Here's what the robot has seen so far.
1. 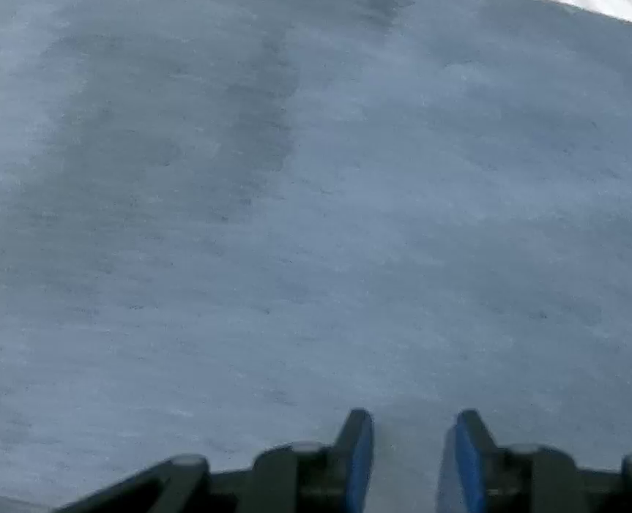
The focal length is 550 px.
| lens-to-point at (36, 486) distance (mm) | 127 |
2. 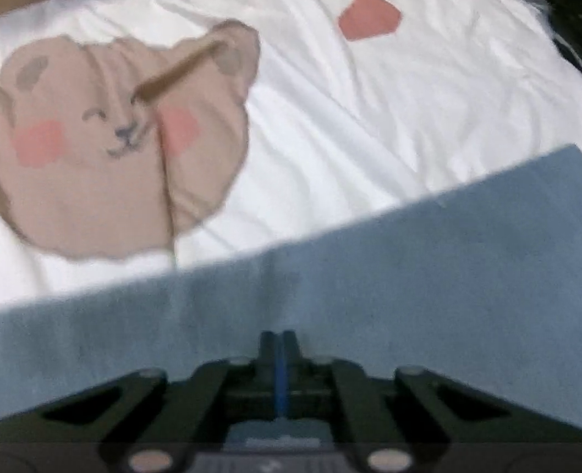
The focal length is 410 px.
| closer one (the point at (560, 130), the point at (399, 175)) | point at (399, 175) |
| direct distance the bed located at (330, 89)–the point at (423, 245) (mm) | 110 |
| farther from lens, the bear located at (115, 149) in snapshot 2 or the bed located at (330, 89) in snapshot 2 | bed |
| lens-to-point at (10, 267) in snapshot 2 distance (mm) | 164 |
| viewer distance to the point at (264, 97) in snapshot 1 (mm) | 184 |
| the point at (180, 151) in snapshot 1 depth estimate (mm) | 173 |
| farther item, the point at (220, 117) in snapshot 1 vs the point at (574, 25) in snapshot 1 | point at (574, 25) in snapshot 1 |
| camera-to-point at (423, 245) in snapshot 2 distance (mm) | 182 |
